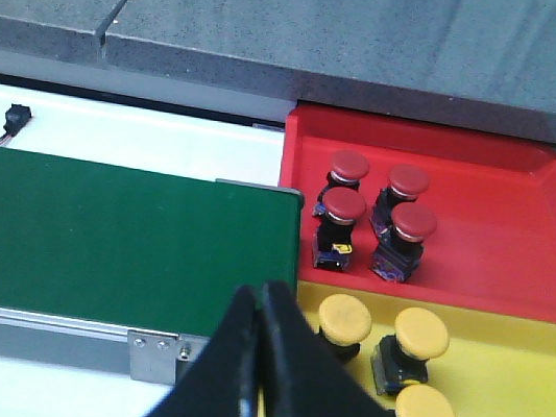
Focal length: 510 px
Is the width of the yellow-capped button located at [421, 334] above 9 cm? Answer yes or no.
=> no
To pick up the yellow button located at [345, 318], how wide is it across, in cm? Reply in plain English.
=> Close to 3.6 cm.
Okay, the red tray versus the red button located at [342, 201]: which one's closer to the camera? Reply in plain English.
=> Should be the red button.
